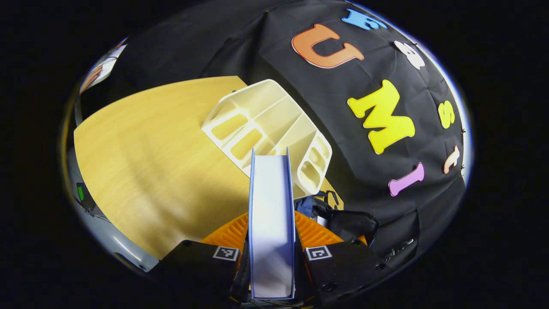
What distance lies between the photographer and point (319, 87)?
1.707 feet

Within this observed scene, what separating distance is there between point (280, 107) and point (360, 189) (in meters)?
0.724

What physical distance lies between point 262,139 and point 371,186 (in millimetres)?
717

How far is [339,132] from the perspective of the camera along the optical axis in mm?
603

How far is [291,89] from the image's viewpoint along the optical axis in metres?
0.566

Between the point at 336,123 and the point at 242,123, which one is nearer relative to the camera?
the point at 242,123

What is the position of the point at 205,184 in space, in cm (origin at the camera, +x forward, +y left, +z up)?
(27.8, 15.7, -7.3)

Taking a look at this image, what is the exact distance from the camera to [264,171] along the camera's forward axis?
141 mm

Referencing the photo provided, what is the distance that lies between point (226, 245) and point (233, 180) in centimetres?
27.4

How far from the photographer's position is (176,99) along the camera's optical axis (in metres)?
0.301

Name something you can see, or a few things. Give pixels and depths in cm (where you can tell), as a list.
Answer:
- cream bookshelf (268, 130): 48.9 cm
- wooden table (141, 167)
- thick book (271, 206): 11.6 cm

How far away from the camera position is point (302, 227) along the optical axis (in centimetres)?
10.6

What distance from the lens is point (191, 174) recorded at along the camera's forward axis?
0.264 metres

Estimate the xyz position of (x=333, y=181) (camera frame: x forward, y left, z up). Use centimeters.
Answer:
(76.2, -36.5, -17.8)

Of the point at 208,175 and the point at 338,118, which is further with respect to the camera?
the point at 338,118

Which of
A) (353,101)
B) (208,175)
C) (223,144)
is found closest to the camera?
(208,175)

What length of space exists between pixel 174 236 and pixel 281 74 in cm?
75.5

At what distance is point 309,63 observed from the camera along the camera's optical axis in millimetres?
464
